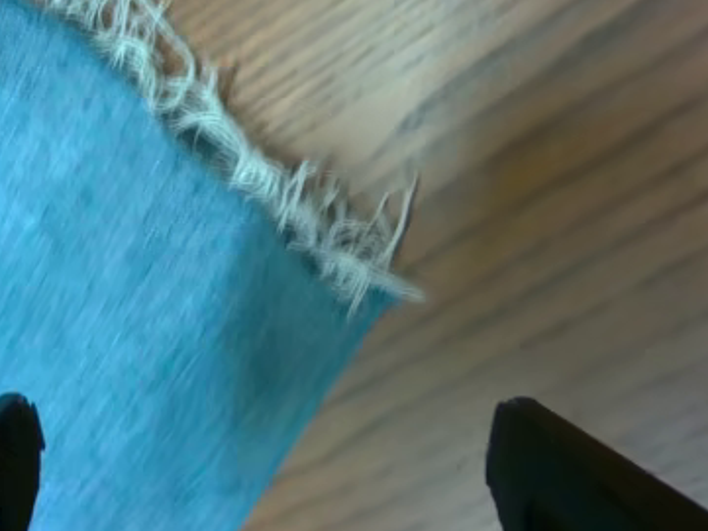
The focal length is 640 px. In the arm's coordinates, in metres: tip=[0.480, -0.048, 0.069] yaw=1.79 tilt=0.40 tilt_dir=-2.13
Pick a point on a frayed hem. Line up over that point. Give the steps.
Frayed hem: pixel (210, 122)
Spot straight below the gripper: (347, 289)
Gap right in the image ≈ -0.038 m
Gap up in the image ≈ 0.043 m
Image right, in the arm's axes = (cos(yaw), sin(yaw)) = (cos(1.79), sin(1.79)) = (-0.217, 0.976)
Image up, in the arm's axes = (-sin(yaw), cos(yaw)) = (-0.976, -0.217)
Move = gap right * image right + gap up * image up = -0.038 * (-0.217, 0.976) + 0.043 * (-0.976, -0.217) = (-0.034, -0.046) m
Target = tip + move = (0.480, -0.048) + (-0.034, -0.046) = (0.446, -0.094) m
Length of the move = sqrt((-0.034)^2 + (-0.046)^2) = 0.057 m
Lined up before the move (within 0.02 m)? 0.057 >= 0.02, so no
